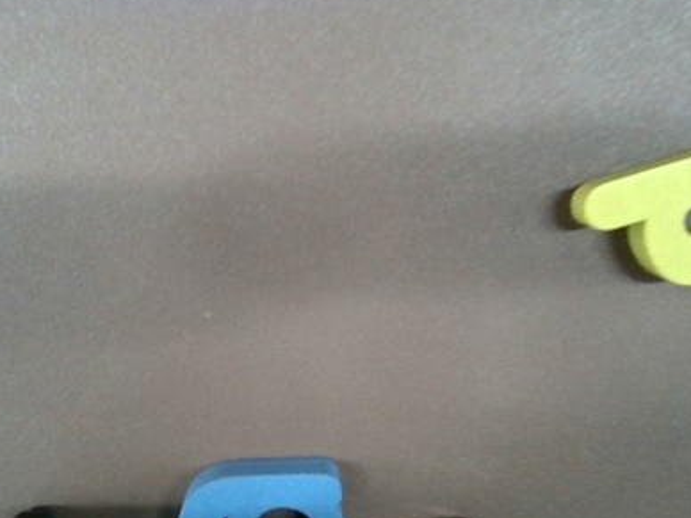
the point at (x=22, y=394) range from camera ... 13cm
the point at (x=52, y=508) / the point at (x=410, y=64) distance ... 11cm
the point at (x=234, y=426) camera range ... 14cm
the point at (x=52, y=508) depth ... 14cm
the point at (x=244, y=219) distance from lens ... 13cm
